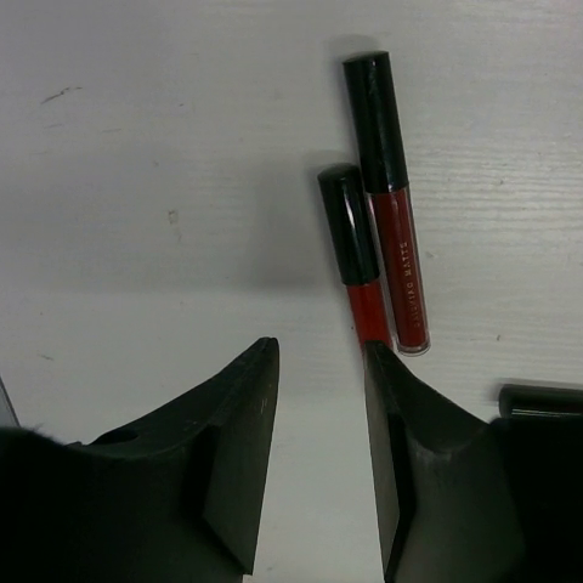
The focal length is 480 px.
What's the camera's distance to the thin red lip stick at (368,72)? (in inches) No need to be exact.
About 5 in.
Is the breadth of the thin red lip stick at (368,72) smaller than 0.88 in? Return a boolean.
True
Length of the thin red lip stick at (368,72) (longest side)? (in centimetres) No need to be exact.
About 10 cm.
